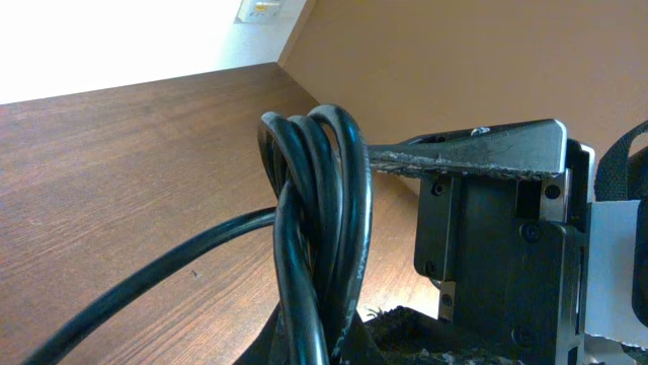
Could you check if the point at 208,201 is closer to the camera than 0.4 meters? Reply YES or NO.

NO

From the camera, how far is the point at 557,342? (Unit: m)

0.112 meters

Depth of the point at 414,131 from the viewer? (Unit: m)

0.854 meters

Could you estimate how far the point at 151,235 is from the camera? (Unit: m)

0.462 meters

The point at 274,110 vs the point at 332,309: how much deeper into the scene is the first? (Unit: m)

0.749 meters

In the actual world, the point at 557,342 is how far from the point at 332,309? (Unit: m)

0.096 meters

how far away is the point at 374,46 from the camera in this shot
(Unit: m)

0.831 meters

